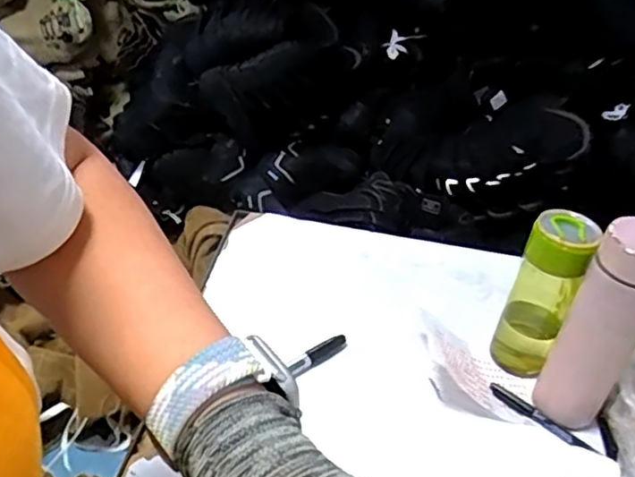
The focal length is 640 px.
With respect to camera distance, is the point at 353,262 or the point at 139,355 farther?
the point at 353,262

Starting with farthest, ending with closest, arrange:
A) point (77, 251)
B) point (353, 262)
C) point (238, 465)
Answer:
point (353, 262) → point (77, 251) → point (238, 465)

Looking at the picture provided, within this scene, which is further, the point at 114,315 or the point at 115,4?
the point at 115,4

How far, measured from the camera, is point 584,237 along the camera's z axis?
0.653 m

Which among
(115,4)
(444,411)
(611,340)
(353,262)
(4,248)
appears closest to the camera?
(4,248)

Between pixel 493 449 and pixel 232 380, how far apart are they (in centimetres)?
48.4

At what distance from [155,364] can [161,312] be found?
0.081 feet

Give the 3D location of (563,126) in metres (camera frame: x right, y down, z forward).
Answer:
(0.636, -0.292, 1.698)

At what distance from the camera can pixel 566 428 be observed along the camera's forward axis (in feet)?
2.305

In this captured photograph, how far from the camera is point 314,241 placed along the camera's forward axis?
3.047 feet

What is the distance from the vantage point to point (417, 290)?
848 millimetres

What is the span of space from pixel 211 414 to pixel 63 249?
0.122m

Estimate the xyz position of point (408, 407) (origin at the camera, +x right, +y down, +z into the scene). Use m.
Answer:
(0.101, 0.190, 0.732)

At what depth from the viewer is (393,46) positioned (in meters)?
1.838

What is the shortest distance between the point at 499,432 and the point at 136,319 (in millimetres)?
501

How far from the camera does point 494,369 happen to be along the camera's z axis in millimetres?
755

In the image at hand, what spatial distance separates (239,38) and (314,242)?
1080mm

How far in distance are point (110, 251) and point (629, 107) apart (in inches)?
67.56

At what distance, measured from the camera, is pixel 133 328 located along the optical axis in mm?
297

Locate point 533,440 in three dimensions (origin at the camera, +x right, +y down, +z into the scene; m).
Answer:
(0.221, 0.207, 0.678)

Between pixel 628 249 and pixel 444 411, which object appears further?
pixel 444 411

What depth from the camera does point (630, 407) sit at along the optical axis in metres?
0.646

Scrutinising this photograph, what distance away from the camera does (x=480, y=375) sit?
0.736 meters
